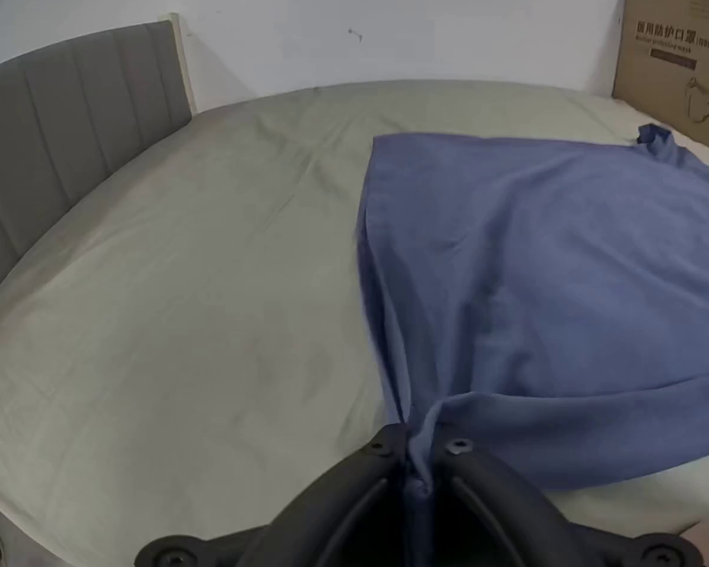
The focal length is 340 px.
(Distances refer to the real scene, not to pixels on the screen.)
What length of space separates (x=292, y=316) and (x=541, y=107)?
74.3cm

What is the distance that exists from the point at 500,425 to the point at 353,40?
113.7 cm

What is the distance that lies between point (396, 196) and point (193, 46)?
1.123m

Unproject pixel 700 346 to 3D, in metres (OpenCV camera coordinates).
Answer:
(0.216, 0.041, 0.133)

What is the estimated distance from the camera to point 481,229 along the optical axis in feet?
0.806

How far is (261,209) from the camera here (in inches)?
13.62

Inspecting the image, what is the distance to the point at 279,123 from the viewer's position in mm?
639

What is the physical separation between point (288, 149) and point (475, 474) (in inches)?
19.98

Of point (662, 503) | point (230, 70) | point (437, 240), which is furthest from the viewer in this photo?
point (230, 70)

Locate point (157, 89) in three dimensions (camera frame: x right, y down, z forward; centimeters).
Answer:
(-60.8, -56.1, 80.0)

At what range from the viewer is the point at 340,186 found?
36.1 cm

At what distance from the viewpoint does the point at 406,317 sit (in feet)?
0.626

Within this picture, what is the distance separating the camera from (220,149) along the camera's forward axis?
22.29 inches

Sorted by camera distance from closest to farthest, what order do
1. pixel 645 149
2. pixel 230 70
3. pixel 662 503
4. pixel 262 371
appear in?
1. pixel 662 503
2. pixel 262 371
3. pixel 645 149
4. pixel 230 70

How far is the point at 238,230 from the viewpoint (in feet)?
1.053

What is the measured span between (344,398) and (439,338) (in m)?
0.061

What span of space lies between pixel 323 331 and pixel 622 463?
0.596ft

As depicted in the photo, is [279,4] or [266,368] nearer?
[266,368]

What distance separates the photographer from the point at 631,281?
184mm

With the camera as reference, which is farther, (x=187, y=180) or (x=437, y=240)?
(x=187, y=180)

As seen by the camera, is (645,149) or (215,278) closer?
(215,278)

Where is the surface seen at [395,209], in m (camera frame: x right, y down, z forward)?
(0.035, -0.065, 0.290)

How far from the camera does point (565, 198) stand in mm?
273
